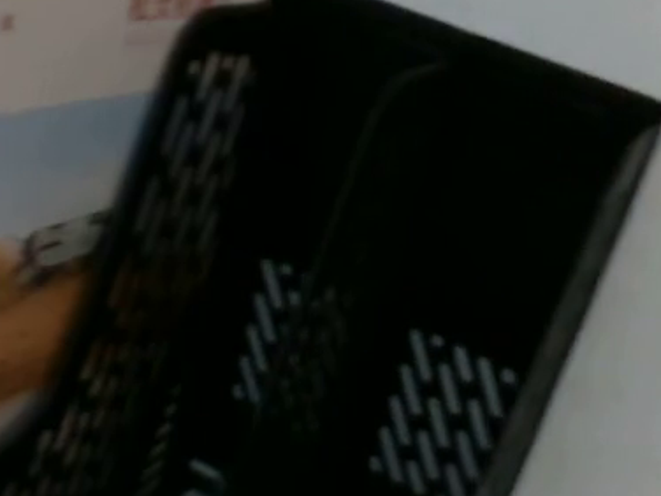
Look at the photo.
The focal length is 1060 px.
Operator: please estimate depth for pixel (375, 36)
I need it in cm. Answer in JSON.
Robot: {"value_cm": 45.7}
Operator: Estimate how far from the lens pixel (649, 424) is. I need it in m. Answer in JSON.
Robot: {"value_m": 0.449}
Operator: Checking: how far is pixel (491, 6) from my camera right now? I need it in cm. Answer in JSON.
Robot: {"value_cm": 43.9}
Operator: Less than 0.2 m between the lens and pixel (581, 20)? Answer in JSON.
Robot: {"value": false}
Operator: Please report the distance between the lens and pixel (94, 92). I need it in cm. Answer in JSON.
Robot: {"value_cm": 38.9}
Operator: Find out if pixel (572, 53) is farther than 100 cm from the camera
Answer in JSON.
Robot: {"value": false}
